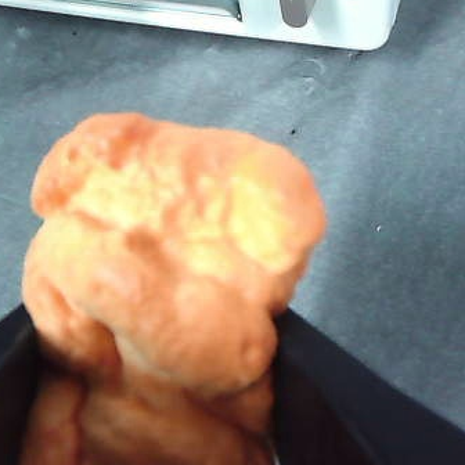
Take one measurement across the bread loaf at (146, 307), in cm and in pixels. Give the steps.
Actual span ≈ 4.3 cm
Opposite edges: (25, 304), (281, 312)
Apparent span = √((281 − 25)² + (312 − 304)²) = 256 px
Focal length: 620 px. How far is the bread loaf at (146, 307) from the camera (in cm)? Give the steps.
Depth = focal length × actual span / apparent span = 620 × 4.3 / 256 = 10.4 cm
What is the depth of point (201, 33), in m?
0.34
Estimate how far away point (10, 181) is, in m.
0.33
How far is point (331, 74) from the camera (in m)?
0.31
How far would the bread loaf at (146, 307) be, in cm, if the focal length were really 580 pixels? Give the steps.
Depth = focal length × actual span / apparent span = 580 × 4.3 / 256 = 9.7 cm
